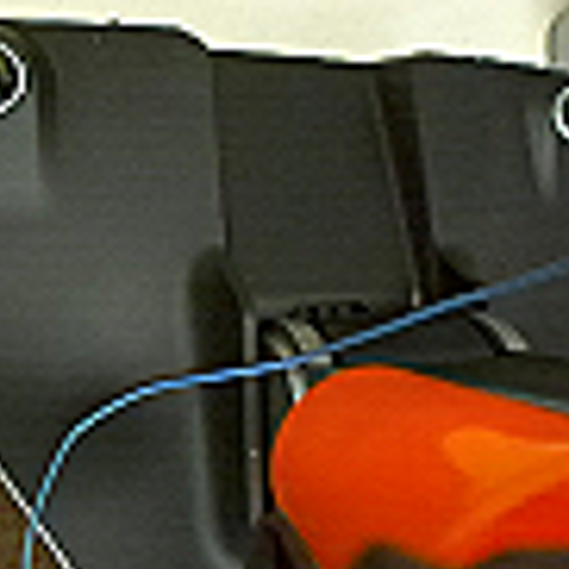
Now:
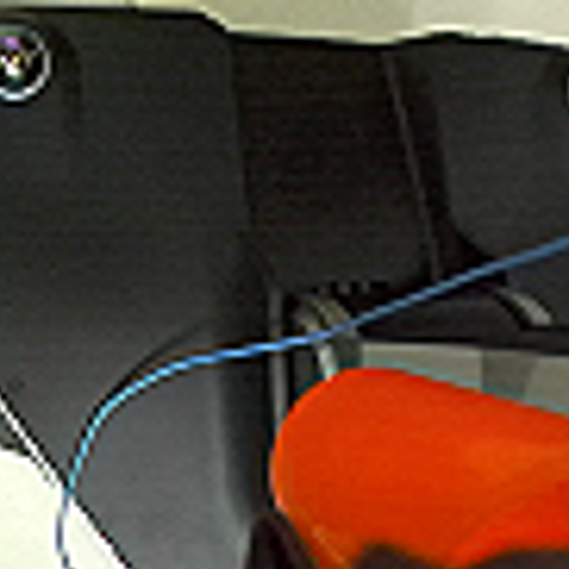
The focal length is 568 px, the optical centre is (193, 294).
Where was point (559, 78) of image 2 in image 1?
[544, 102]
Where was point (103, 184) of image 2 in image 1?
[76, 201]
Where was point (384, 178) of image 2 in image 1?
[366, 199]
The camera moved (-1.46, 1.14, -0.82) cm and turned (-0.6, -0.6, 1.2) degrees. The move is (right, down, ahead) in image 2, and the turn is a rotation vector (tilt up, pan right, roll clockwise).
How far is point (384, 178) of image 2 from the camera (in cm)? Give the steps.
Same point in image 1: (366, 199)
Lens distortion: small
Corrected for the turn = (366, 199) rotated by (0.6, 0.6, -1.2) degrees = (371, 189)
Parallax in x = 371 - 384 = -13 px
Pixels from centre = 371 - 193 = 178 px
Depth = (focal length * move right - pixels from centre * move ahead) / parallax = (568 * (-1.46) - 178 * (-0.82)) / (-13) = (-829.28 - (-145.96)) / (-13) = -683.32 / (-13) = 52.6 cm
